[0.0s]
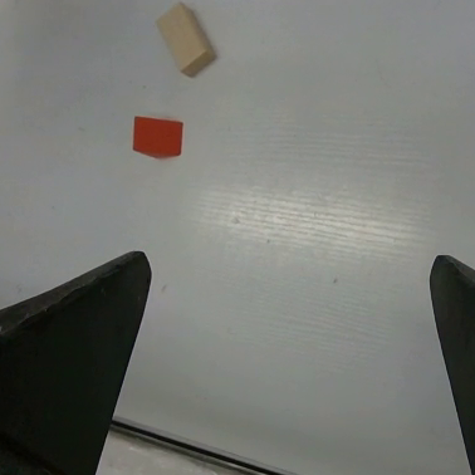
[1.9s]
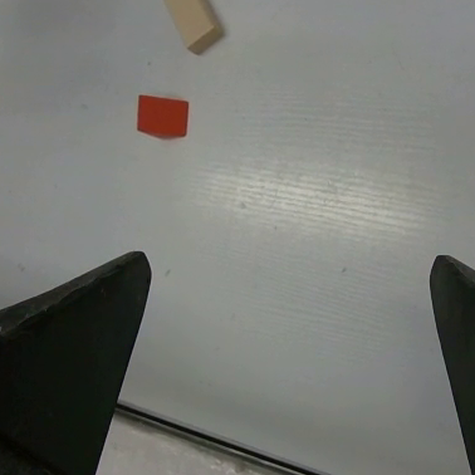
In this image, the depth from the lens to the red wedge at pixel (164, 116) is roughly 15.3 inches.
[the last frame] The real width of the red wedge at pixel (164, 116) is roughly 1.5 inches.
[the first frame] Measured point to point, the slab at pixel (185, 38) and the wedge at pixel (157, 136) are 3.3 inches apart.
